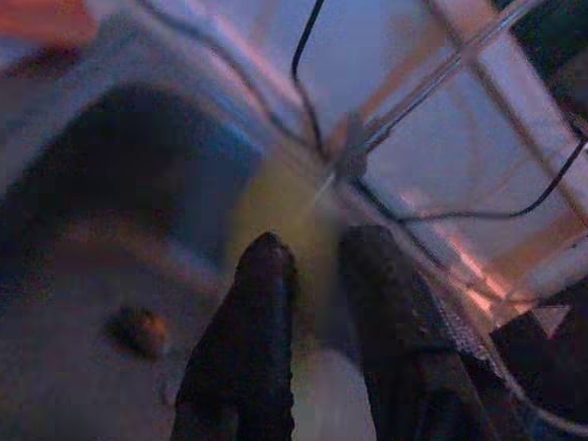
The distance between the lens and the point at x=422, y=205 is 59.3 cm.
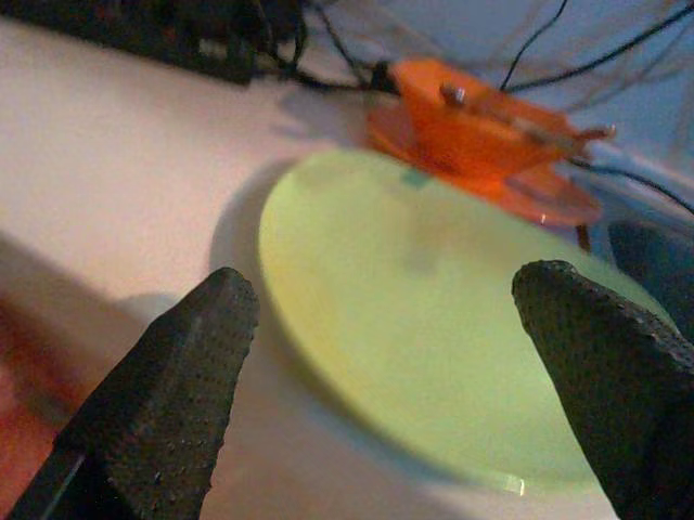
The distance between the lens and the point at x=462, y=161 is 36.5 cm.
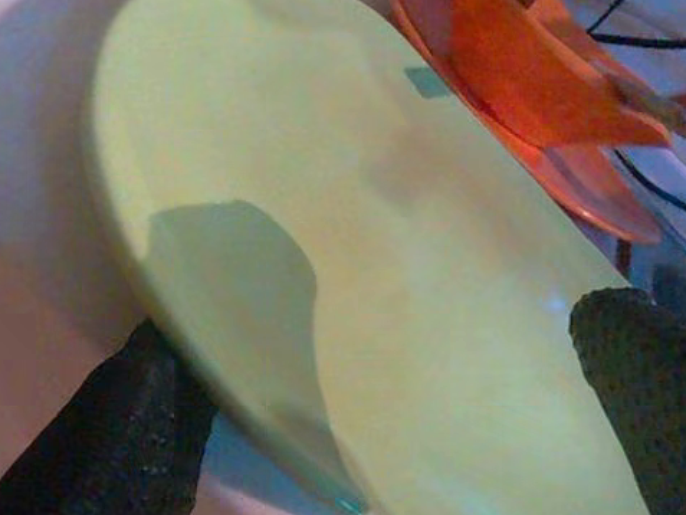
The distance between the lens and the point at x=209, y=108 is 14.2 cm.
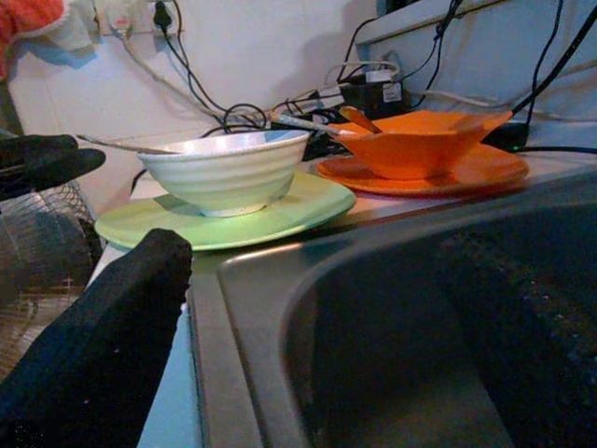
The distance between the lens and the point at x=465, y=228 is 30.1 cm.
